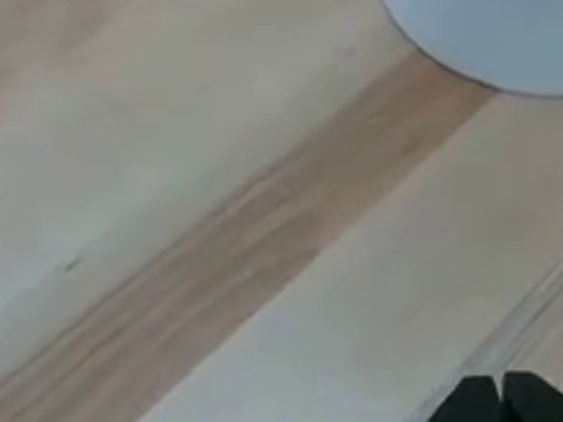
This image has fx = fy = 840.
Q1. Would you say the spot at pixel x=484, y=397 or the spot at pixel x=402, y=70 is farther from the camera?
A1. the spot at pixel x=402, y=70

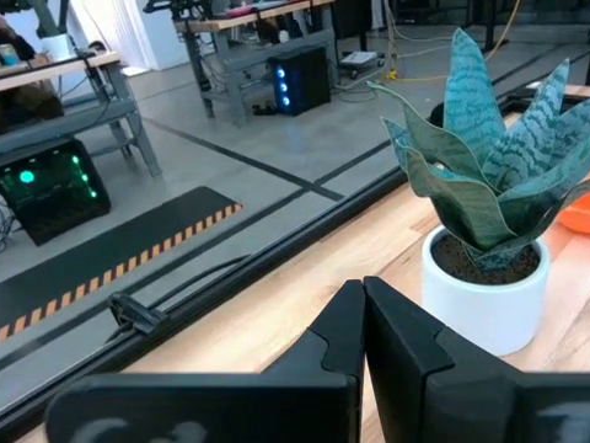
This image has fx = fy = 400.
Q2. Would you say the spot at pixel x=520, y=27 or the spot at pixel x=10, y=39 is farther from the camera?
A2. the spot at pixel x=520, y=27

